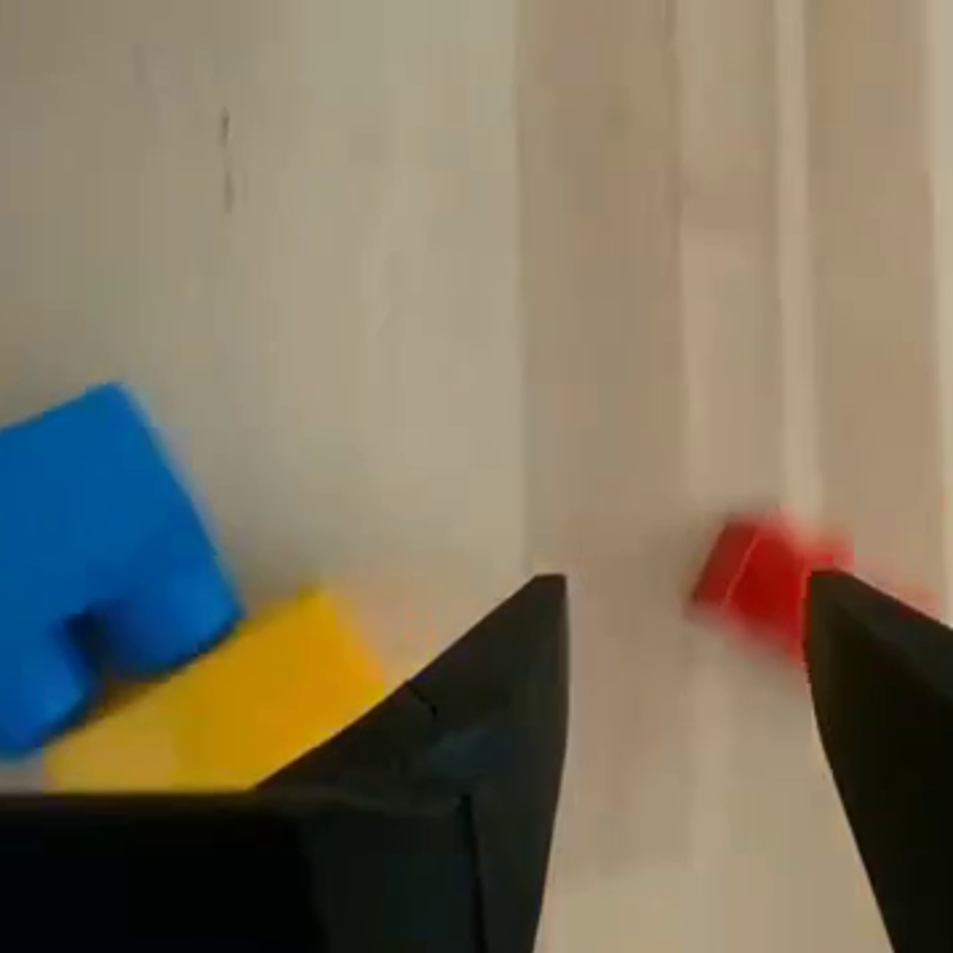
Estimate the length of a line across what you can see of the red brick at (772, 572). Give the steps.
Actual size ≈ 3.6 cm
Opposite edges: (741, 631), (798, 524)
Apparent size = √((798 − 741)² + (631 − 524)²) = 121 px
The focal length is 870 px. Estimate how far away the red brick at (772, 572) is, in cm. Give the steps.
Distance = focal length × actual size ÷ apparent size = 870 × 3.6 ÷ 121 = 25.9 cm
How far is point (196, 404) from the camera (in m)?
0.207
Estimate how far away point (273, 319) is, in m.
0.214
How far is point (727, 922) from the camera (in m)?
0.249
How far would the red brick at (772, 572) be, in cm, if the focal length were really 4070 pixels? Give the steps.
Distance = focal length × actual size ÷ apparent size = 4070 × 3.6 ÷ 121 = 121.1 cm
